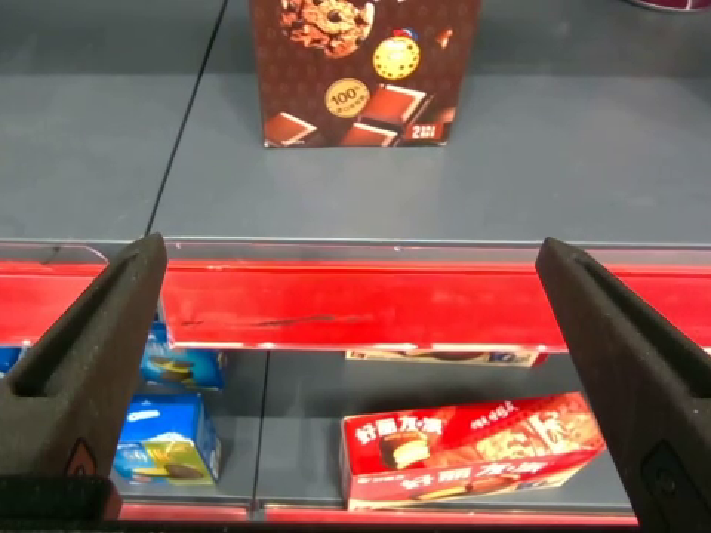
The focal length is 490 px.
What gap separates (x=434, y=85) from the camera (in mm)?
211

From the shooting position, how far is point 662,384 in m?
0.08

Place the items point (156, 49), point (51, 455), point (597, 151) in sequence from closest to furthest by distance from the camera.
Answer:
point (51, 455), point (597, 151), point (156, 49)

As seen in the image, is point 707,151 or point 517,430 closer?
point 707,151

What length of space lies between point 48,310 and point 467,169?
19.4cm

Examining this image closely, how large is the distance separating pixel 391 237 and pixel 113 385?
0.13m

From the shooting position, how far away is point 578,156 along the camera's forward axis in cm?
23.6

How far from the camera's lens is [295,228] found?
0.20 meters

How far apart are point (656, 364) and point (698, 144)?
0.21 meters

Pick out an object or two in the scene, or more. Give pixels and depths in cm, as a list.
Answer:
- brown box (365,67): 20.2 cm

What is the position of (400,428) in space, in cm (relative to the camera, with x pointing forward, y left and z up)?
(44.3, -4.0, -14.7)

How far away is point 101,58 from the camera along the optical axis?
11.03 inches

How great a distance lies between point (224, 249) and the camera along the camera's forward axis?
19.4 cm

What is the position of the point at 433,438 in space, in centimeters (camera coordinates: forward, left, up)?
(43.8, -6.9, -15.4)

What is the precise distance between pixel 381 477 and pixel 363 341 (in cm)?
27.0

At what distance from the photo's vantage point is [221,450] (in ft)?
1.74

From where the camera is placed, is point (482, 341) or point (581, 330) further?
point (482, 341)

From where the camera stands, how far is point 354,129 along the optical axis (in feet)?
0.74
